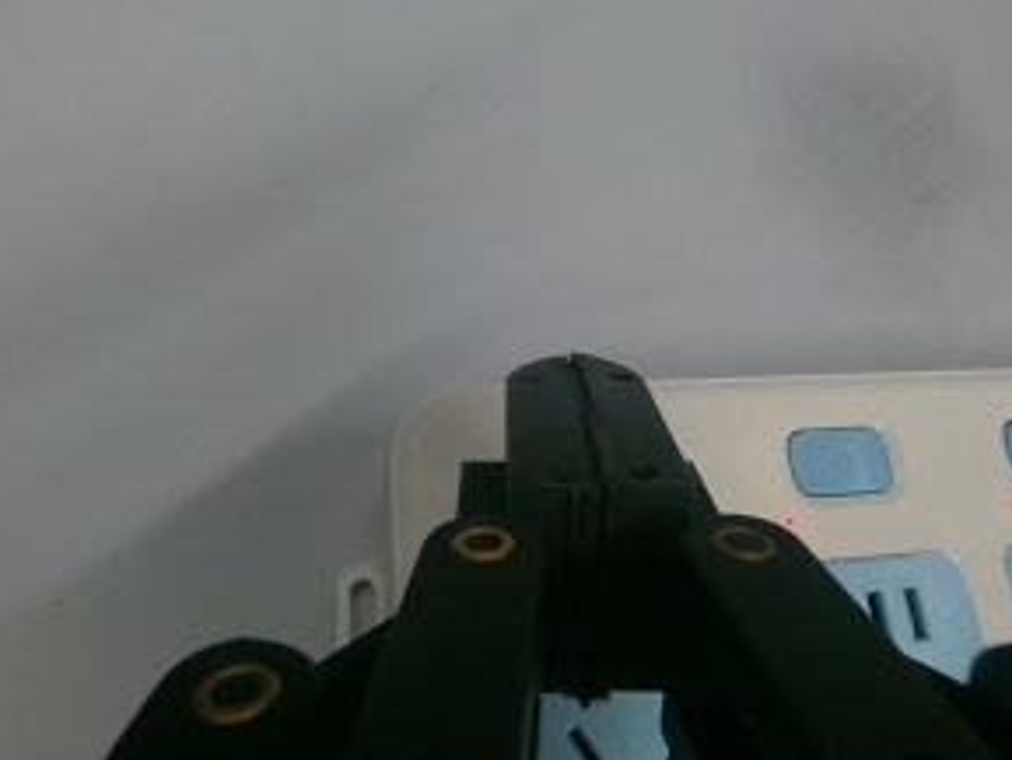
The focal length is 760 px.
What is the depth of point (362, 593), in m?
0.13
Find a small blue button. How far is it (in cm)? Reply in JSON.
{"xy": [838, 457], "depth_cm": 12.5}
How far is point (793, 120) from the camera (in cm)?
18.6
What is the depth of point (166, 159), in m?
0.16
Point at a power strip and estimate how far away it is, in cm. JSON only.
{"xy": [1010, 502], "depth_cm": 12.8}
